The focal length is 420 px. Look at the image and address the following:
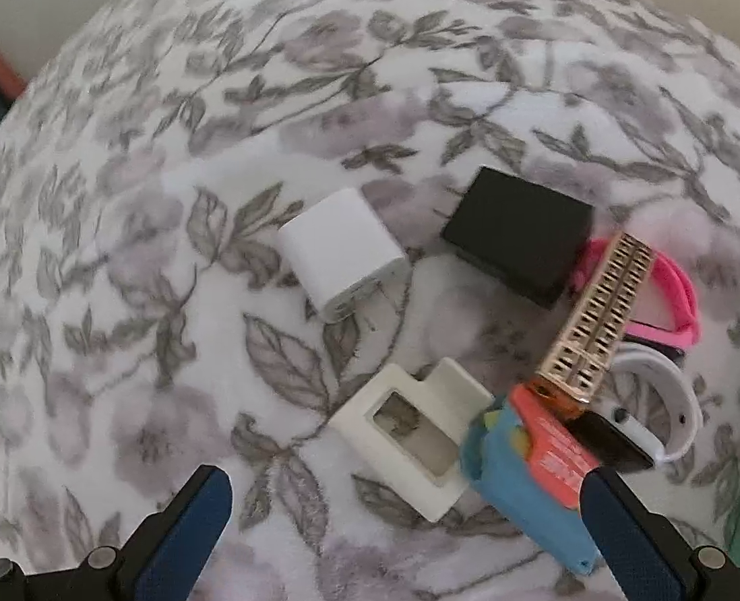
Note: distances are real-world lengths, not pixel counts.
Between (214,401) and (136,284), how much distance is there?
0.09 meters

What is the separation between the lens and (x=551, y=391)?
0.398ft

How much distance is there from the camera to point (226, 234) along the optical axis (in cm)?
20.5

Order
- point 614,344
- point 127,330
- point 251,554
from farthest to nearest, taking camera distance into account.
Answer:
point 127,330 > point 251,554 > point 614,344

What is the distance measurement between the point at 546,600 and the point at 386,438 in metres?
0.10

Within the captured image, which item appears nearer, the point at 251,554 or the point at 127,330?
the point at 251,554

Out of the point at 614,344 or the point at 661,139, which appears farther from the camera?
the point at 661,139

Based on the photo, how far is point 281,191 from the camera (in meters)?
0.21

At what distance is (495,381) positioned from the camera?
6.30 inches

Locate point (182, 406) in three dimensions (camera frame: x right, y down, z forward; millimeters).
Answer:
(-90, 48, 179)

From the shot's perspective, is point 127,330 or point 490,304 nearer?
point 490,304

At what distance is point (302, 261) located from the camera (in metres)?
0.17

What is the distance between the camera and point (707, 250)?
15.2 centimetres

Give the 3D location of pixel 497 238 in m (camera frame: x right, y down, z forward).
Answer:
(0.048, -0.024, 0.151)

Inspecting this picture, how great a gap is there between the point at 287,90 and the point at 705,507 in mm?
325

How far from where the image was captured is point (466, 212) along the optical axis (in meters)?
0.16

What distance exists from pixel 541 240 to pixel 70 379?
0.846 ft

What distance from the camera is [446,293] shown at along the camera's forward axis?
17.6cm

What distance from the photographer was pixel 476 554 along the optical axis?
0.14m

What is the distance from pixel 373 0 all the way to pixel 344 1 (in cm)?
2.4

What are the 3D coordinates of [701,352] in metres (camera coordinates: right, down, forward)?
(0.153, 0.019, 0.146)

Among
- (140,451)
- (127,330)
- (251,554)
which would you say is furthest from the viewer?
(127,330)

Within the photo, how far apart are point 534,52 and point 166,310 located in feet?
0.87
